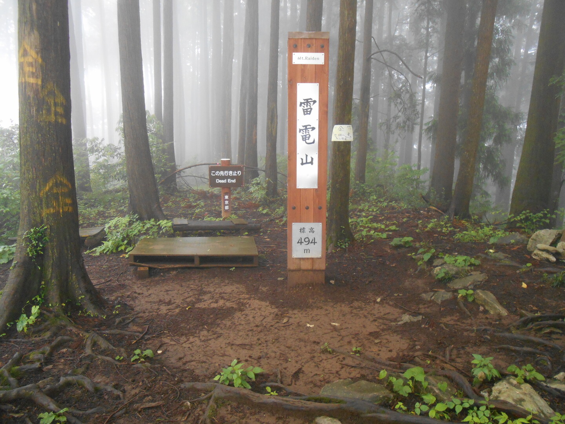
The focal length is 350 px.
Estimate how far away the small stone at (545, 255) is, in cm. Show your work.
Opposite edges: (532, 252), (556, 260)
Actual span ≈ 37.6 cm
Span in pixels = √((556 - 532)² + (260 - 252)²) = 25 px
Distance = focal length · actual span / span in pixels = 350 · 37.6 / 25 = 526.4 cm
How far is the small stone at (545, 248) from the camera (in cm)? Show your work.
Opposite edges: (536, 245), (558, 251)
Actual span ≈ 34.9 cm
Span in pixels = √((558 - 536)² + (251 - 245)²) = 23 px
Distance = focal length · actual span / span in pixels = 350 · 34.9 / 23 = 531.1 cm
